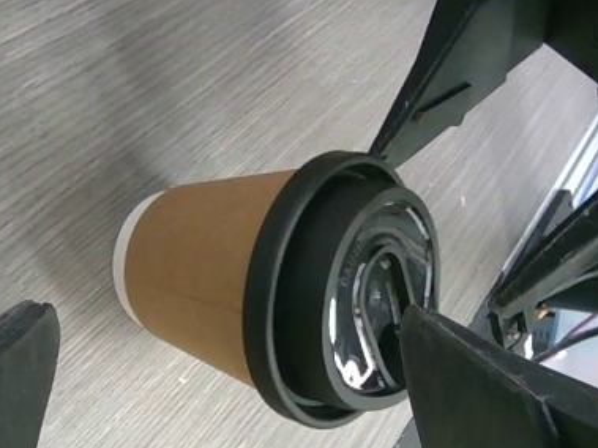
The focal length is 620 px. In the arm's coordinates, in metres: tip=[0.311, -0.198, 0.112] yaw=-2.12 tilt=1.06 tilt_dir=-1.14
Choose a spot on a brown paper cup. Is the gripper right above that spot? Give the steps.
Brown paper cup: pixel (201, 281)
Going straight down, the gripper lands at: (32, 281)
Offset right in the picture ~ 0.025 m
Offset up in the picture ~ 0.003 m
Picture right, in the arm's axes = (cos(yaw), sin(yaw)) = (cos(-2.12), sin(-2.12)) = (-0.522, -0.853)
Picture up, in the arm's axes = (-sin(yaw), cos(yaw)) = (0.853, -0.522)
Move = offset right * picture right + offset up * picture up = 0.025 * (-0.522, -0.853) + 0.003 * (0.853, -0.522) = (-0.010, -0.023) m
Goal = tip + move = (0.311, -0.198) + (-0.010, -0.023) = (0.301, -0.221) m
Length of the move = sqrt((-0.010)**2 + (-0.023)**2) = 0.025 m
Lined up (within 0.02 m)? 0.025 >= 0.02, so no
